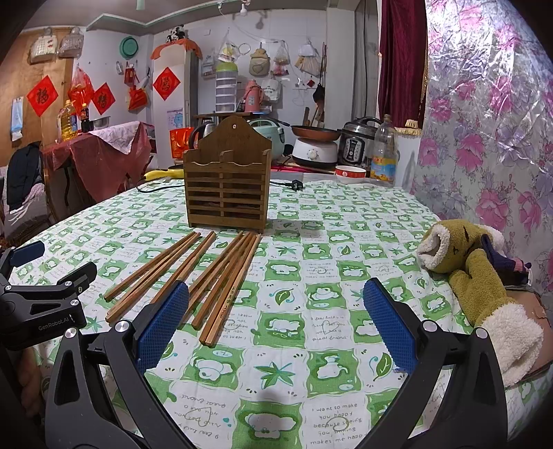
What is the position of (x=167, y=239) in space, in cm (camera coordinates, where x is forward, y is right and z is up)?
(31.9, -18.0, -3.1)

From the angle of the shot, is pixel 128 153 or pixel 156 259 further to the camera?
pixel 128 153

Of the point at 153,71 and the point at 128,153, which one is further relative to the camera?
the point at 153,71

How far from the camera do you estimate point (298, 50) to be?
6.194 ft

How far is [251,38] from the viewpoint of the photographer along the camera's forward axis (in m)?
1.87

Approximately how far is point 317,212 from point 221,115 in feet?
6.68

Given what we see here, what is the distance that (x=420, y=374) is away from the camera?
0.04 meters

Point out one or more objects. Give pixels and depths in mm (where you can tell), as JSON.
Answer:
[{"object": "brown slatted wooden holder", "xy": [228, 187], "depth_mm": 341}, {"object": "plush mitten toy", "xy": [484, 287]}, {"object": "bottle", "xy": [384, 155], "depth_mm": 730}, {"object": "green-and-white tablecloth", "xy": [328, 276], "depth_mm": 253}]

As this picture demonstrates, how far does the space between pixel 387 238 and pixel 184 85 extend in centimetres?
262.7

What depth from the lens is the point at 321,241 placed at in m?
0.34

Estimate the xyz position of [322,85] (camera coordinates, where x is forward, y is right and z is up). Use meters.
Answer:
(2.034, 0.527, 1.539)

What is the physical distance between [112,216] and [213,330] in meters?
0.41

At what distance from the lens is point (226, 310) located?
19.4 cm

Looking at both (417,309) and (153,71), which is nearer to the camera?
(417,309)

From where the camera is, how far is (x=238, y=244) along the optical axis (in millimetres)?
316

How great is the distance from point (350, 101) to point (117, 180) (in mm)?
2462

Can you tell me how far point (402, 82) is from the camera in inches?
29.19

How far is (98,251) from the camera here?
0.25 m
